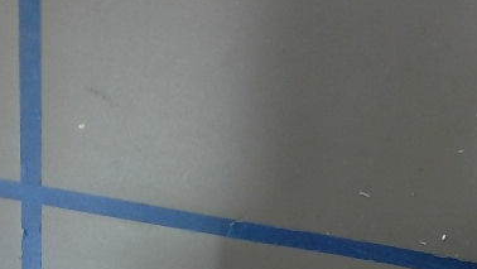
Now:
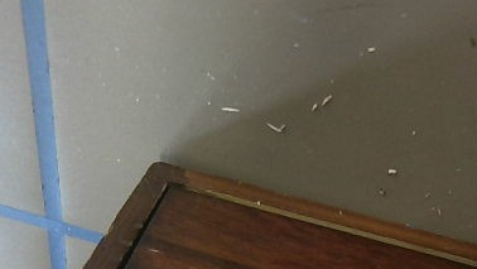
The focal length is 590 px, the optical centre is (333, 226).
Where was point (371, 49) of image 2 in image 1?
out of view
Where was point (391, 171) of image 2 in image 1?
out of view
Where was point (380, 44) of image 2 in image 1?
out of view
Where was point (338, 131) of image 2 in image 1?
out of view
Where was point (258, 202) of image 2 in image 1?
out of view
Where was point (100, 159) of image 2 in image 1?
out of view
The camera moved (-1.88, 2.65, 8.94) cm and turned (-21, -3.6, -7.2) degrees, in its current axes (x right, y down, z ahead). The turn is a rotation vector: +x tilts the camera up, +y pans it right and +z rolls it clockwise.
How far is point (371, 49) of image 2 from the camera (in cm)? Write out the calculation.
Same point in image 1: out of view, so can't triangulate
Depth by eye ≈ 23.4 cm
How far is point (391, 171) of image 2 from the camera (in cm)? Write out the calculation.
Same point in image 1: out of view, so can't triangulate
Depth by eye ≈ 27.3 cm
